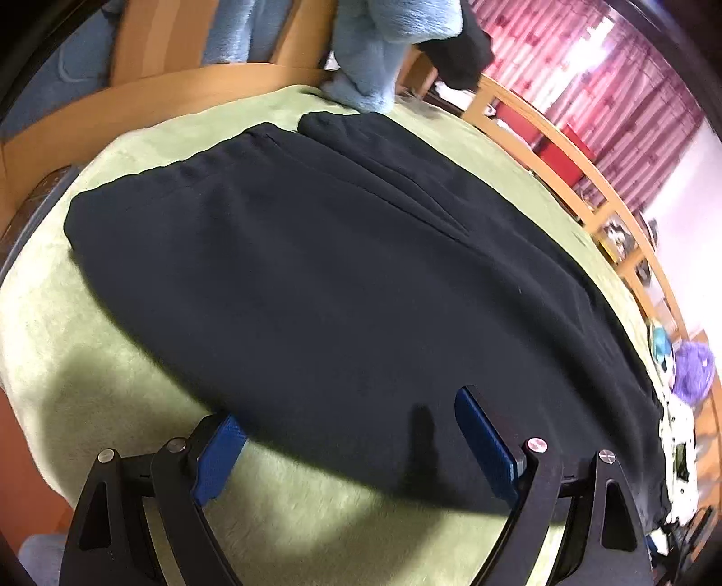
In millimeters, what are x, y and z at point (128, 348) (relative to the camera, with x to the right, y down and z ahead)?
(-103, 16, 93)

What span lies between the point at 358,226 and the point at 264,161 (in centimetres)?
8.8

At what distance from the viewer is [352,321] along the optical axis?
13.6 centimetres

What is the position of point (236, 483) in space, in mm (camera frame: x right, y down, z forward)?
(-46, 65, 84)

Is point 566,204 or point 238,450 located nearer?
point 238,450

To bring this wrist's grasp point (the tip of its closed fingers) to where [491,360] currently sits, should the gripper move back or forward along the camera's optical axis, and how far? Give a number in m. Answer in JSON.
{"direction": "forward", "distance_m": 0.035}

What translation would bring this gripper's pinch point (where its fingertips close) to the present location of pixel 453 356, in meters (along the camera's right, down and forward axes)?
(0.056, -0.009, 0.021)

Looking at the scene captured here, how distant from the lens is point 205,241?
0.125 m

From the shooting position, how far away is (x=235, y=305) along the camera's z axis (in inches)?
4.53

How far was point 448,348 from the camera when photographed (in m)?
0.154

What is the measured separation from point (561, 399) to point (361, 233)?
8.32 inches

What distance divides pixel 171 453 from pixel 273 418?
45mm

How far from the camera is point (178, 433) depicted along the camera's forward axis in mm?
88

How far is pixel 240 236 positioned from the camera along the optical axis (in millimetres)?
133

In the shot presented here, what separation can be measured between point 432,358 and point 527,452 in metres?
0.082

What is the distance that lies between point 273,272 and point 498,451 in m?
0.121

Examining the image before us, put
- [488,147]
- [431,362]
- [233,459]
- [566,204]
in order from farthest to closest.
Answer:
1. [566,204]
2. [488,147]
3. [431,362]
4. [233,459]

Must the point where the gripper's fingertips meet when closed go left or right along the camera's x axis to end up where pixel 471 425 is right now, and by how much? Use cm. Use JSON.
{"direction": "right", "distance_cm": 4.4}

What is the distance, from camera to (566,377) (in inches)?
7.64

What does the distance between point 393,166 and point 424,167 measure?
7.6 centimetres

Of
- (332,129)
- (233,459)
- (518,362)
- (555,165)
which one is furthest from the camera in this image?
(555,165)

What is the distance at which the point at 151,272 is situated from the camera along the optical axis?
0.105 meters

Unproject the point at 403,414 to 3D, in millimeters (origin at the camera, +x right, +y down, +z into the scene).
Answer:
(22, 48, 122)

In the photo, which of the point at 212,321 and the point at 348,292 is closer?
the point at 212,321

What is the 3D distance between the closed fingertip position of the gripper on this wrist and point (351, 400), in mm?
16

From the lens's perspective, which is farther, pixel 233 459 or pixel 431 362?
pixel 431 362

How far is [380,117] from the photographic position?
335 millimetres
